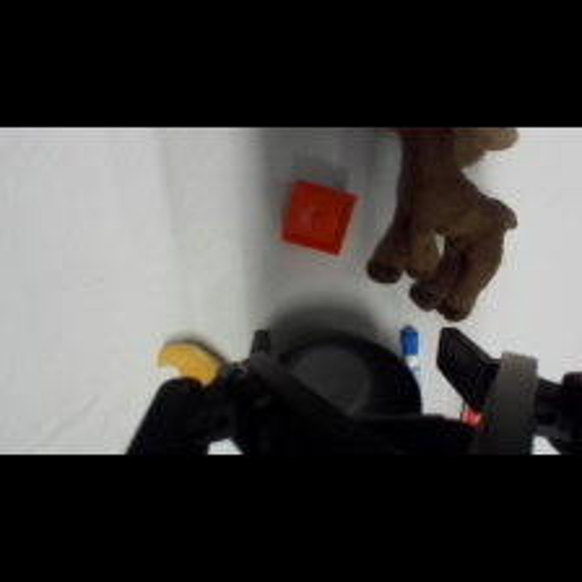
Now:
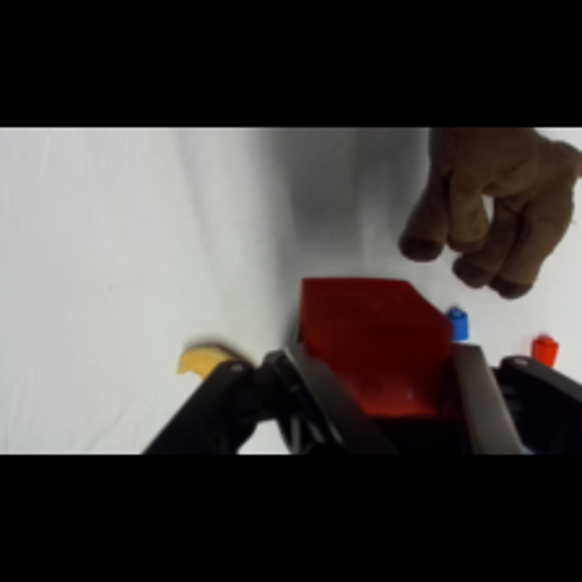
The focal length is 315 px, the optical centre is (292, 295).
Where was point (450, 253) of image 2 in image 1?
[407, 279]
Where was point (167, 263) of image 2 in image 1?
[158, 263]
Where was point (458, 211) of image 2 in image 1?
[415, 245]
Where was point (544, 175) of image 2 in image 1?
[482, 224]
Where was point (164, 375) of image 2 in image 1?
[142, 368]
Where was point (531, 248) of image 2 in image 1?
[470, 281]
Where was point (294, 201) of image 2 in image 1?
[281, 220]
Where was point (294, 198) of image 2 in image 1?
[281, 218]
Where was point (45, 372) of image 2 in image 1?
[20, 357]
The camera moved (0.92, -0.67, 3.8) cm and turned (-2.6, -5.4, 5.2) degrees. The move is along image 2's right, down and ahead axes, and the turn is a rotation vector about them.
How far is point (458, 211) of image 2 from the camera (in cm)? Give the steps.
Match in image 1: (415, 245)
Lens distortion: small
With the camera's turn undone = (415, 245) rotated by (2.6, 5.4, -5.2) degrees = (446, 215)
Parallax in x = 446 − 458 = -12 px
Pixels from centre = 446 − 292 = 154 px
Depth = (focal length × move right − pixels from centre × move ahead) ÷ parallax = (315 × 0.92 − 154 × 3.8) ÷ (-12) = (289.8 − 585.2) ÷ (-12) = -295.4 ÷ (-12) = 24.6 cm
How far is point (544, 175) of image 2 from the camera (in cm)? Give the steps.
Match in image 1: (482, 224)
Lens distortion: small
With the camera's turn undone = (482, 224) rotated by (2.6, 5.4, -5.2) degrees = (519, 184)
Parallax in x = 519 − 544 = -25 px
Pixels from centre = 519 − 292 = 227 px
Depth = (focal length × move right − pixels from centre × move ahead) ÷ parallax = (315 × 0.92 − 227 × 3.8) ÷ (-25) = (289.8 − 862.6) ÷ (-25) = -572.8 ÷ (-25) = 22.9 cm
